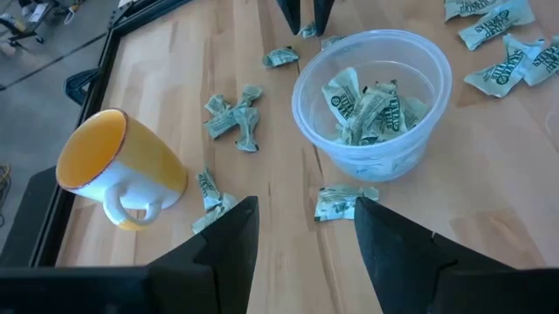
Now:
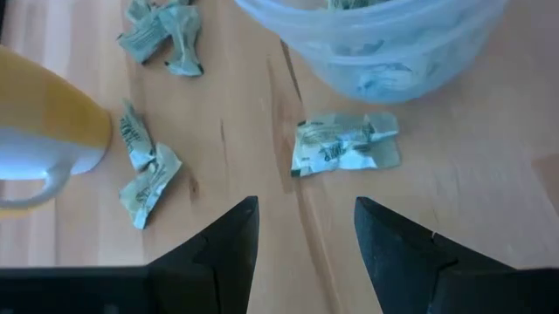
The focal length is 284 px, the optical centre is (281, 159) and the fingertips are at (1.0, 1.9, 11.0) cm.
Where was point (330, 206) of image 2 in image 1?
[337, 240]
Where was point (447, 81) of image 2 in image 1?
[406, 172]
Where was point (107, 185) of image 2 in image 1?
[181, 219]
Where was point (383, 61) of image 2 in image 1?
[371, 163]
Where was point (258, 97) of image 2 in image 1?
[294, 169]
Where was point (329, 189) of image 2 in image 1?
[337, 230]
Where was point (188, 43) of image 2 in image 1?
[250, 130]
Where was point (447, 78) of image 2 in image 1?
[406, 171]
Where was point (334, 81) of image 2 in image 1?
[343, 166]
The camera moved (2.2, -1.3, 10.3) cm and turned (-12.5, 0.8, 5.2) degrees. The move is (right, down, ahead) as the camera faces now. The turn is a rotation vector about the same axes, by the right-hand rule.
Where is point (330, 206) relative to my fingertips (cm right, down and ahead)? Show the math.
Same point in image 1: (337, 240)
Lens distortion: small
Corrected for the turn = (337, 240) rotated by (12.5, -0.8, -5.2) degrees = (335, 171)
Disparity in y = 171 - 206 = -35 px
Pixels from centre = 171 - 159 = 12 px
Depth = (focal length · move down - pixels from centre · move ahead) / disparity = (284 · (-1.3) - 12 · 10.3) / (-35) = (-369.2 - 123.6) / (-35) = -492.8 / (-35) = 14.1 cm
Right of the camera = (x - centre x) · depth / focal length = (330 - 281) · 14.1 / 284 = 2.4 cm
Down from the camera = (y - centre y) · depth / focal length = (206 - 159) · 14.1 / 284 = 2.3 cm
From the fingertips = (right, down, depth) - fingertips = (2.4, 2.3, 14.1) - (1.0, 1.9, 11.0) = (1.4, 0.4, 3.1) cm
Between the fingers? no
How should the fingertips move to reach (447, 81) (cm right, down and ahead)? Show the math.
Same point in image 1: (406, 172)
Lens distortion: small
Corrected for the turn = (406, 172) rotated by (12.5, -0.8, -5.2) degrees = (401, 98)
Disparity in x = 401 - 447 = -46 px
Pixels from centre = 401 - 281 = 120 px
Depth = (focal length · move right - pixels from centre · move ahead) / disparity = (284 · 2.2 - 120 · 10.3) / (-46) = (624.8 - 1236) / (-46) = -611.2 / (-46) = 13.3 cm
Right of the camera = (x - centre x) · depth / focal length = (447 - 281) · 13.3 / 284 = 7.8 cm
Down from the camera = (y - centre y) · depth / focal length = (81 - 159) · 13.3 / 284 = -3.7 cm
From the fingertips = (right, down, depth) - fingertips = (7.8, -3.7, 13.3) - (1.0, 1.9, 11.0) = (6.8, -5.6, 2.3) cm
Between the fingers? no
